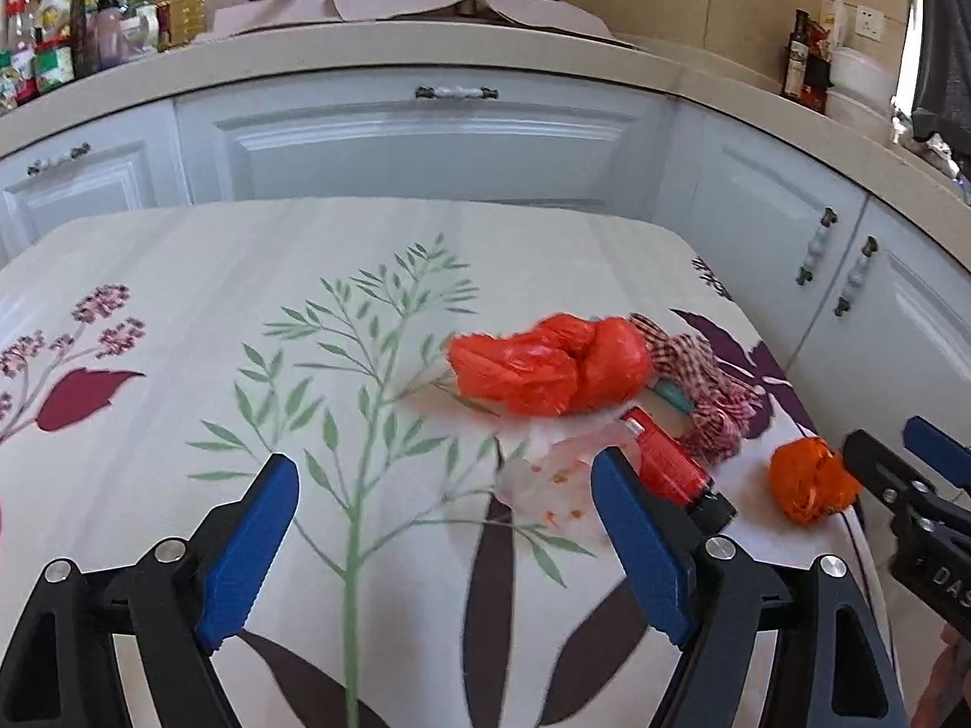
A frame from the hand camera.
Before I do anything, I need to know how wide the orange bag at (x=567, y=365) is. It's about 0.04 m across.
